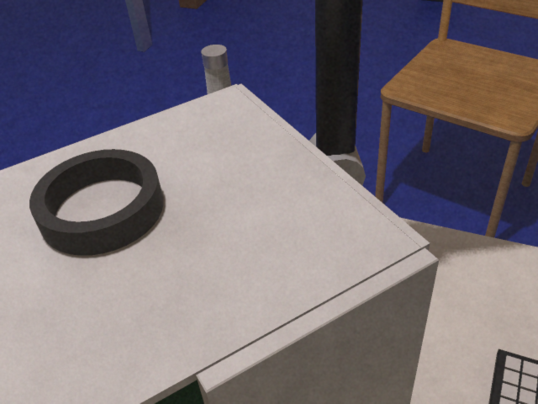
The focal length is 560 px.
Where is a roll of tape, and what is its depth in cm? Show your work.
Location: (103, 229)
Edges: (36, 222), (159, 181)
Size in pixels = √((159 - 36)² + (222 - 181)²) = 130 px
Physical size ≈ 9.4 cm
Distance from the camera = focal length · physical size / size in pixels = 560 · 9.4 / 130 = 40.5 cm
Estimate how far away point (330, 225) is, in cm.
42.2
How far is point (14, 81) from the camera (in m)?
2.81
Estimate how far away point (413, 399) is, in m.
0.65
